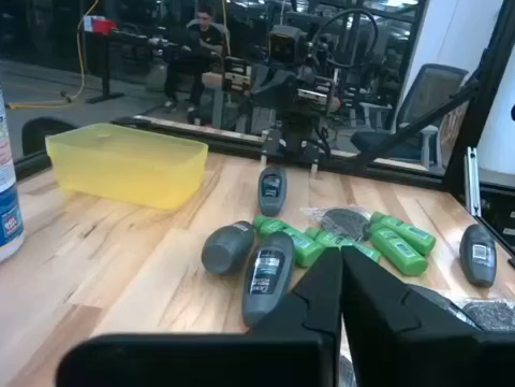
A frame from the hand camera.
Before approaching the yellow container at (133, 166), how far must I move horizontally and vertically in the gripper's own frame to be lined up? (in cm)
24.0 left / 5.9 down
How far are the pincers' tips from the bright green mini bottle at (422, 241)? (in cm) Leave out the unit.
40.4
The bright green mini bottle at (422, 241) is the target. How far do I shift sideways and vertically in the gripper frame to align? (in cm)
14.3 right / 16.8 down
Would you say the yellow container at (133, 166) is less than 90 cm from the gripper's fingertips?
yes
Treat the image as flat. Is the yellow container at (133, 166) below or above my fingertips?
above
